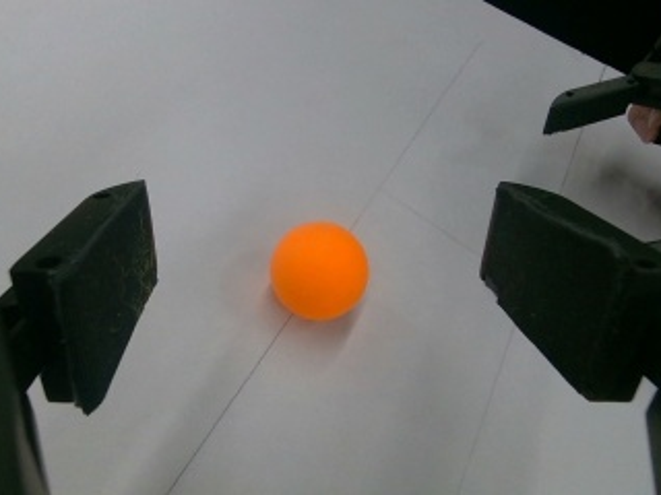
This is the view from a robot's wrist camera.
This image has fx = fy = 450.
How far away from the viewer does the ball seen at (x=319, y=271) sit? About 16.7 centimeters
How far away from the viewer does the spot at (x=567, y=161) sit? About 30.7 centimeters
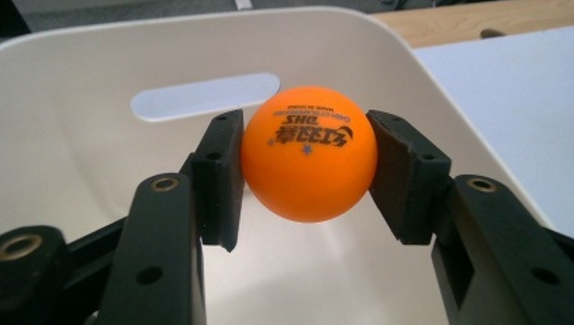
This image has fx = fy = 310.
How far away from the viewer does the slot handle seen at (x=204, y=96) sit? About 30.7 centimeters
How far away from the viewer does the spot at (x=210, y=185) sit? About 8.1 centimeters
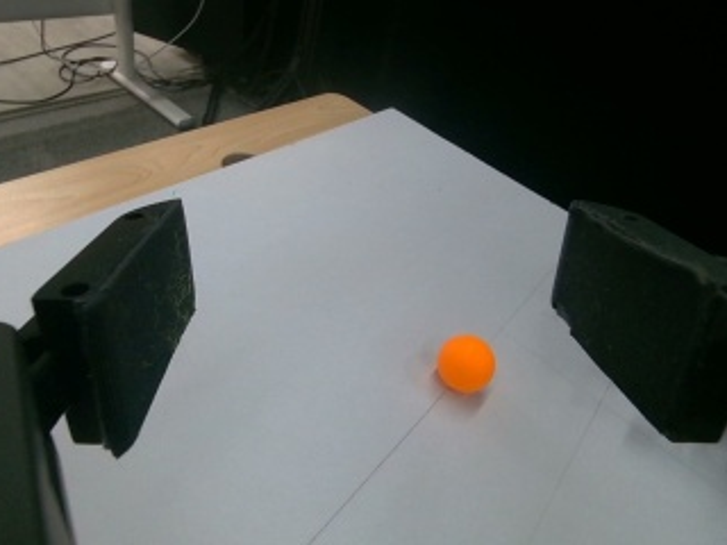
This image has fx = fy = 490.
How far away from the viewer does the orange ball seen at (x=466, y=364) sit? About 33.6 centimeters
How far away from the viewer does the spot at (x=155, y=482) sit? About 26.0 centimeters
